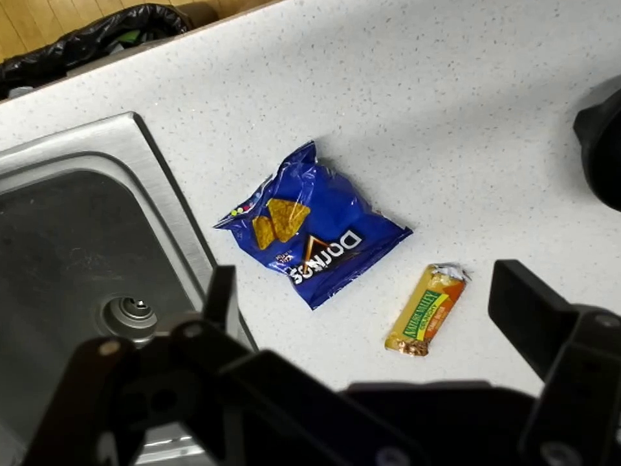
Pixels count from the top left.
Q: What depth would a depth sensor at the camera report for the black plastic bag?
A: 0.813 meters
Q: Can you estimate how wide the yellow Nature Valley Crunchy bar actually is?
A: 0.043 meters
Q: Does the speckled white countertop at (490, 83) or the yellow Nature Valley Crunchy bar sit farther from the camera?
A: the yellow Nature Valley Crunchy bar
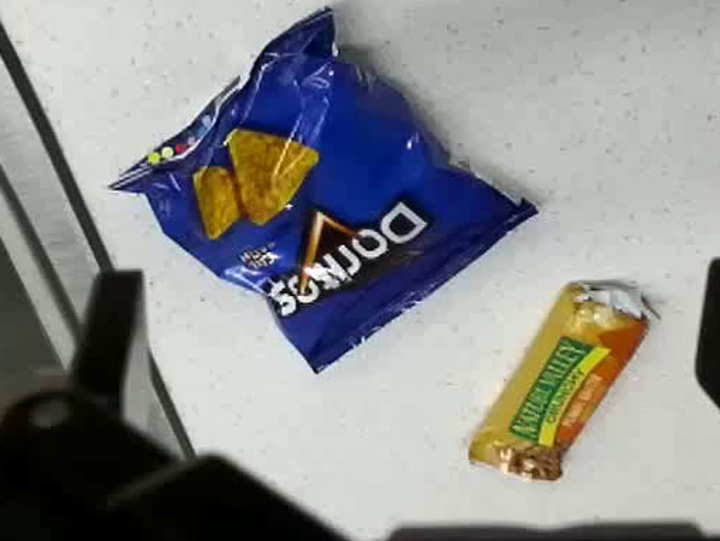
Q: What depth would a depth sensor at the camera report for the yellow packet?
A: 0.513 meters
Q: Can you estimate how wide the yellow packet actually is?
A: 0.044 meters
